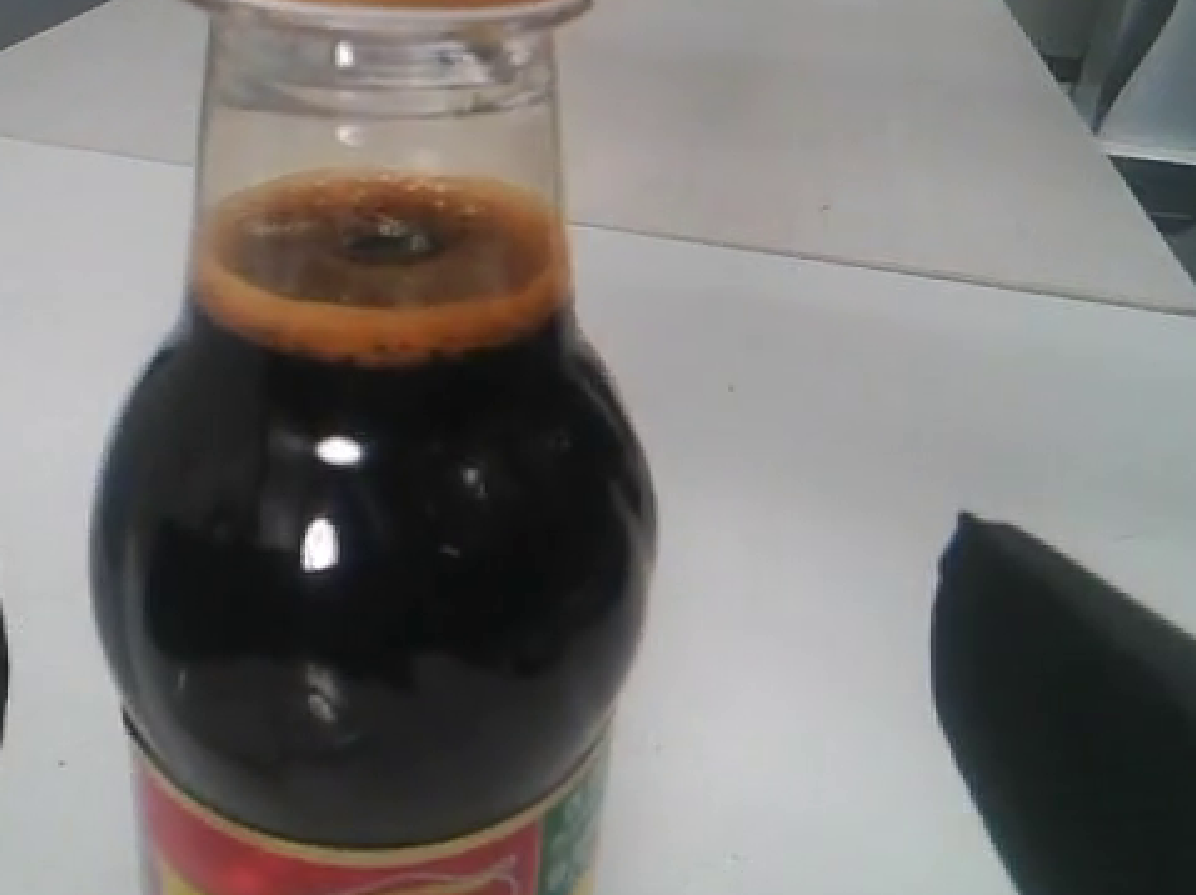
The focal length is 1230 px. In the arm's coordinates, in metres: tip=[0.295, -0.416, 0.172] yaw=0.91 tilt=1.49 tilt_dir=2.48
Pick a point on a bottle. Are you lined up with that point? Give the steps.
Bottle: at (371, 531)
Spot straight below the gripper: (475, 605)
Gap right in the picture ≈ -0.011 m
Gap up in the picture ≈ 0.001 m
Picture right, in the arm's axes = (cos(yaw), sin(yaw)) = (cos(0.91), sin(0.91)) = (0.614, 0.790)
Picture up, in the arm's axes = (-sin(yaw), cos(yaw)) = (-0.790, 0.614)
Move = gap right · picture right + gap up · picture up = -0.011 · (0.614, 0.790) + 0.001 · (-0.790, 0.614) = (-0.008, -0.008) m
Goal = tip + move = (0.295, -0.416) + (-0.008, -0.008) = (0.287, -0.424) m
Distance to move = √((-0.008)² + (-0.008)²) = 0.011 m
Lined up (within 0.02 m)? 0.011 < 0.02, so yes
